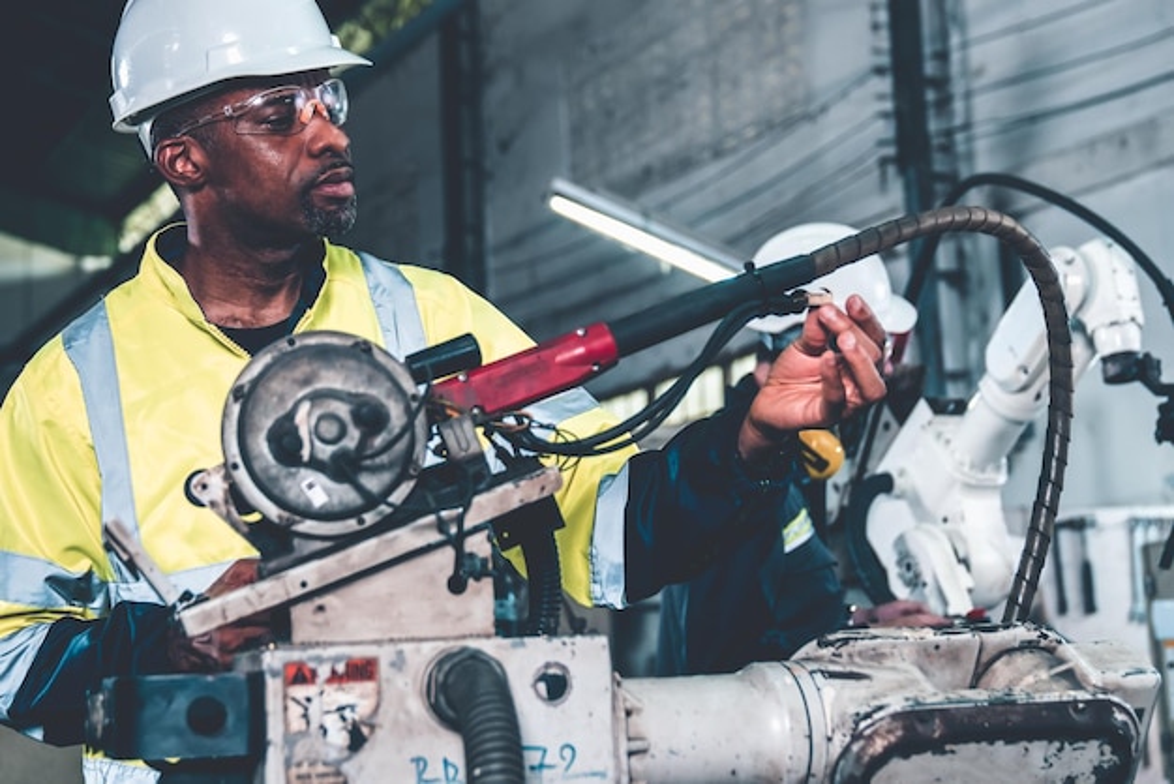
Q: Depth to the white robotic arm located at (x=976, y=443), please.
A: Estimated at 3.33 m.
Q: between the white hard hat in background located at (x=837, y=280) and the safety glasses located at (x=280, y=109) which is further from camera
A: The white hard hat in background, by depth.
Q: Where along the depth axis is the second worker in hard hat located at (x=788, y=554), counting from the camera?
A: Estimated at 3.11 m.
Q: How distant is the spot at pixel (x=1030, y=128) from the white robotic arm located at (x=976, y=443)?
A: My estimate is 1.44 m.
